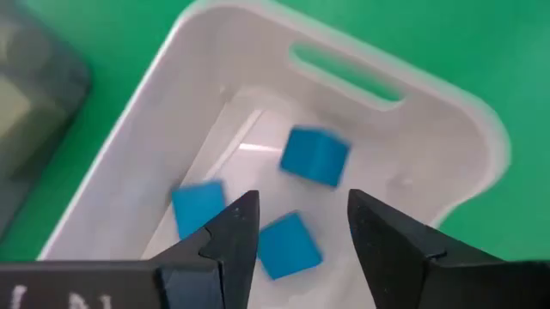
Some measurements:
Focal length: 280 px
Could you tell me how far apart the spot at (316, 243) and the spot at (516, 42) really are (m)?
From the spot at (316, 243) to the spot at (516, 42) it is 0.200 m.

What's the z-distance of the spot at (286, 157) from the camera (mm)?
The camera sees the spot at (286, 157) at a depth of 172 mm.

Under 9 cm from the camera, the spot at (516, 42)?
Nope

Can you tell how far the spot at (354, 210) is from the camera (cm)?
The estimated depth of the spot at (354, 210) from the camera is 9.6 cm.

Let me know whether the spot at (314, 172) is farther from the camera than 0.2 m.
Nope

